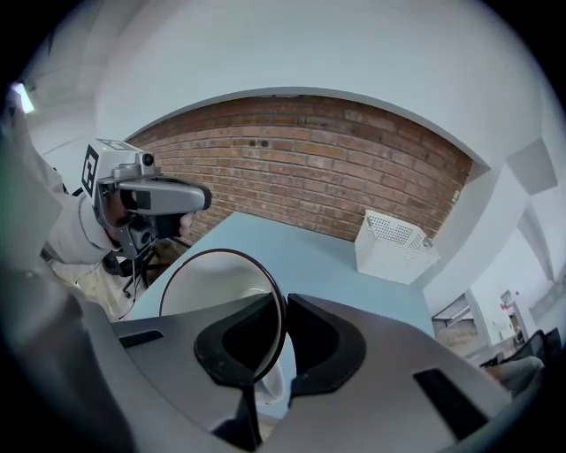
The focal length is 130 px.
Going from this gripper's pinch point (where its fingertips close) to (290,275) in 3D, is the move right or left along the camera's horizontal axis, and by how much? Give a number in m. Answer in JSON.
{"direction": "right", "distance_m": 0.036}

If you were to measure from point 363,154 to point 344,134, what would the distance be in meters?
0.123

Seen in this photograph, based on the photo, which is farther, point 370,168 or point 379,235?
point 379,235

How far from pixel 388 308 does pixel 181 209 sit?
710 millimetres

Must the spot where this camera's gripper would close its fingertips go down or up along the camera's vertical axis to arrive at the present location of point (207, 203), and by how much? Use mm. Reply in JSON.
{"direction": "up", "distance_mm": 80}

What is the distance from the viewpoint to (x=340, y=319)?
0.066m

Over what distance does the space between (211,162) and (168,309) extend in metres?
0.901

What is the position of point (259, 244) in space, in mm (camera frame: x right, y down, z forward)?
(-122, 74, 670)

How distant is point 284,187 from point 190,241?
1.381 meters

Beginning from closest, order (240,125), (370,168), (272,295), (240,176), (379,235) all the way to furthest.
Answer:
(272,295), (370,168), (240,125), (379,235), (240,176)

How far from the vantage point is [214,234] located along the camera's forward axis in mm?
697

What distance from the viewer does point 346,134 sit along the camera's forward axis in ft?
1.540

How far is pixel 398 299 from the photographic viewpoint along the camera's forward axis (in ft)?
1.460

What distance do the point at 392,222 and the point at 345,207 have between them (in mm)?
270

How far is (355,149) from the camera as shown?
490 millimetres

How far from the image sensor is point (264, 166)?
0.671 m

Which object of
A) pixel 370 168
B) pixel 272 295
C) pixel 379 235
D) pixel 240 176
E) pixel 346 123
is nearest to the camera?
pixel 272 295

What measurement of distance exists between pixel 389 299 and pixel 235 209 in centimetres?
101.7

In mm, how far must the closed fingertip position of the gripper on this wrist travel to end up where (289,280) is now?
445

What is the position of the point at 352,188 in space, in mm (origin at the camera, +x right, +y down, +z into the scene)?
(334, -201, 591)

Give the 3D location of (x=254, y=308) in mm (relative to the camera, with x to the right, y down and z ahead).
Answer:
(-20, 53, 81)

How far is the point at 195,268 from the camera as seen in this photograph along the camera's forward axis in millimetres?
124

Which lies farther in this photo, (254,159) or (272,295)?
(254,159)

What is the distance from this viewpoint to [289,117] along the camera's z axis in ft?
1.637

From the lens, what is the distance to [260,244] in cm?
67.0

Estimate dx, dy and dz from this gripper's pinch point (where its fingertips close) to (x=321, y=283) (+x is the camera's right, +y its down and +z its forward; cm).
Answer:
(16.3, 16.8, 41.3)

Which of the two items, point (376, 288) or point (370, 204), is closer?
point (376, 288)
